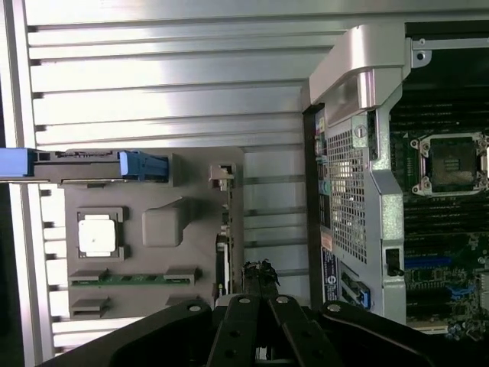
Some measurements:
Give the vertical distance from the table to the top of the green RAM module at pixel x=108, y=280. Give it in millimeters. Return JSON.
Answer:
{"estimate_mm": 34}
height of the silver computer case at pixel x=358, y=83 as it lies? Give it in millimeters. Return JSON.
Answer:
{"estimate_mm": 169}
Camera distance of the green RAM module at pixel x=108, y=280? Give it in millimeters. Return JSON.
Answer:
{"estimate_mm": 352}
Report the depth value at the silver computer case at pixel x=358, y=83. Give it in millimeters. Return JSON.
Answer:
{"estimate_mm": 220}
